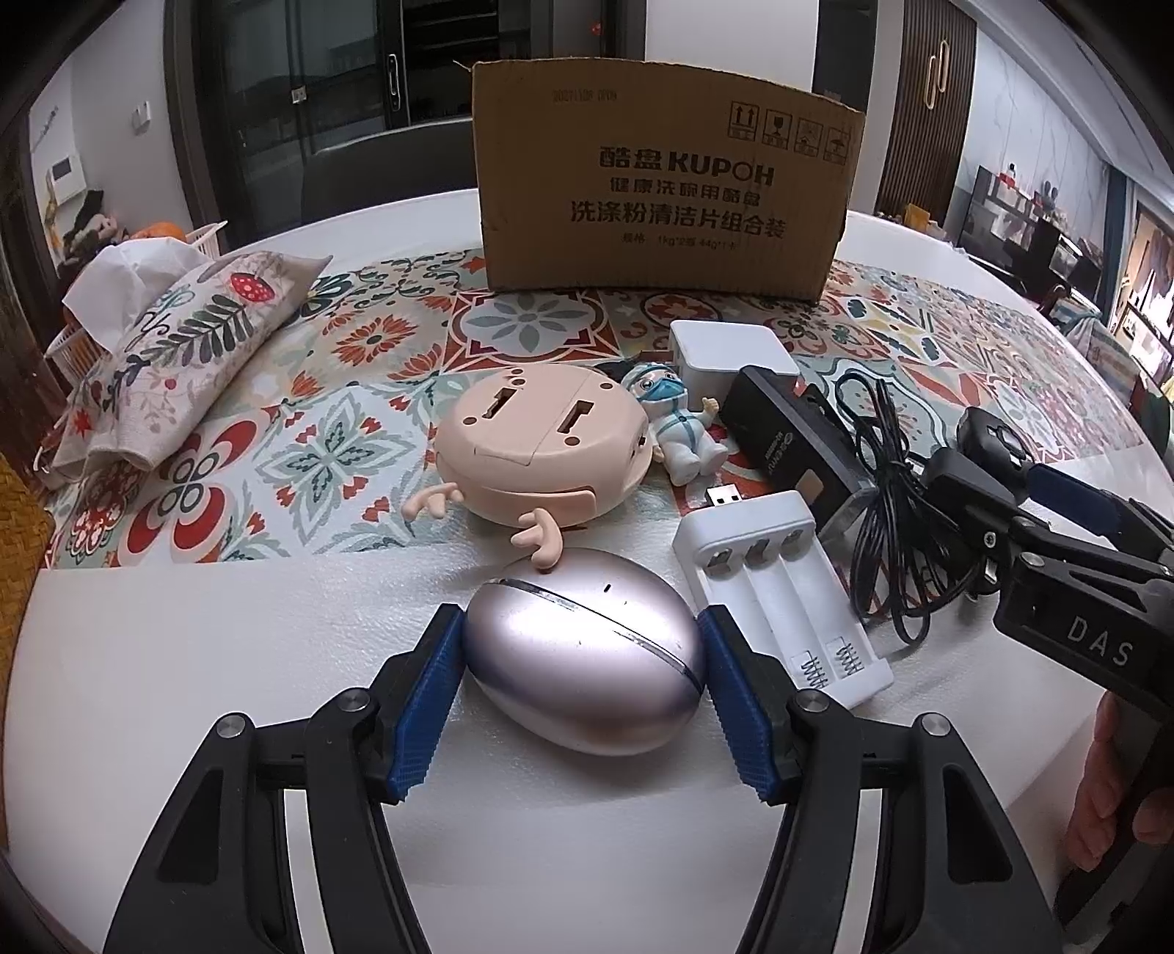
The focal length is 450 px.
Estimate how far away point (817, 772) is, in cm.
5.3
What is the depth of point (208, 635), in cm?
11.8
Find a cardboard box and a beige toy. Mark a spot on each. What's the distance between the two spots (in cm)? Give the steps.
Cardboard box: at (617, 173), depth ≈ 19.4 cm
Beige toy: at (540, 448), depth ≈ 12.2 cm
Offset in the image plane ≈ 16.3 cm
Depth offset = 19.4 − 12.2 = 7.2 cm
Total distance = √(offset in the image plane² + depth offset²) = √(16.3² + 7.2²) = 17.8 cm
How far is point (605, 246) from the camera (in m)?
0.232
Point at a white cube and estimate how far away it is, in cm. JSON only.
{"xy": [711, 352], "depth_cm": 18.0}
